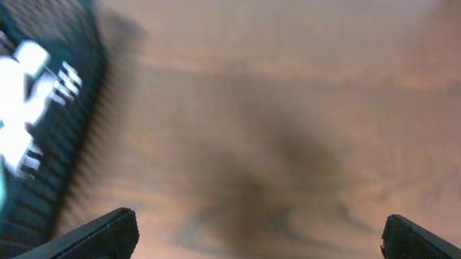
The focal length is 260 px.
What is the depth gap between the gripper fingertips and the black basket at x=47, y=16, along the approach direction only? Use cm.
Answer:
26.3 centimeters.
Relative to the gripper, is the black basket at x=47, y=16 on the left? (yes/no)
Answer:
Yes.
